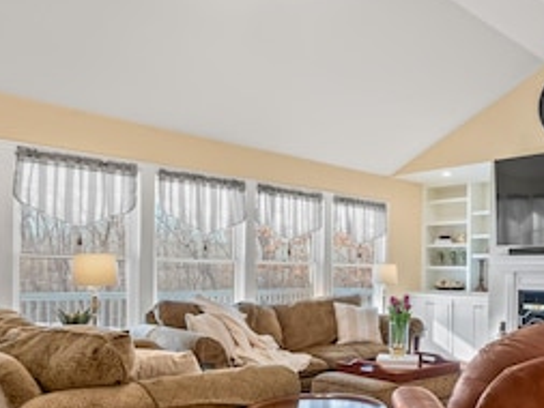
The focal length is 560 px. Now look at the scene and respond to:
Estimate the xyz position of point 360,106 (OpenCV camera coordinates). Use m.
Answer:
(0.96, -0.98, 5.94)

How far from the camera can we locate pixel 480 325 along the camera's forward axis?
627cm

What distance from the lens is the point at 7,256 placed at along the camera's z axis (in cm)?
493

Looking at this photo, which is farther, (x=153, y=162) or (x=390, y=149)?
(x=390, y=149)

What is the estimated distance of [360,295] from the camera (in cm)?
661

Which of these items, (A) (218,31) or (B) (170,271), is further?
(B) (170,271)

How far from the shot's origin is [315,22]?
4.79 meters

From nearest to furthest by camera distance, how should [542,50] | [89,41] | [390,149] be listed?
[89,41] → [542,50] → [390,149]

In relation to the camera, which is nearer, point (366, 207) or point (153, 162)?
point (153, 162)

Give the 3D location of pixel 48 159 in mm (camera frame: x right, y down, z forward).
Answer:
(-1695, -295, 5113)

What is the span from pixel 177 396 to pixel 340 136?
14.6 feet

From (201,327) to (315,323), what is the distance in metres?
1.30

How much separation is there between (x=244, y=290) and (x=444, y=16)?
3.33 metres

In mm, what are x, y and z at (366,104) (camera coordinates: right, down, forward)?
(1024, -1003, 5926)

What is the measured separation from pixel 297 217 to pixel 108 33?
9.08 feet

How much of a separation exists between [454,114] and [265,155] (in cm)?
221

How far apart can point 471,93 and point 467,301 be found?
2434 mm

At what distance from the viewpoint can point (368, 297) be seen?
23.2 feet

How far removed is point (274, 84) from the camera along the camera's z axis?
5.40m

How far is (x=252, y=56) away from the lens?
505 centimetres

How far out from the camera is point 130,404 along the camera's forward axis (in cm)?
224

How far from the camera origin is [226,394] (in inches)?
96.5

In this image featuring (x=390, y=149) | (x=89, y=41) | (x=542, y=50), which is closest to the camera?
(x=89, y=41)
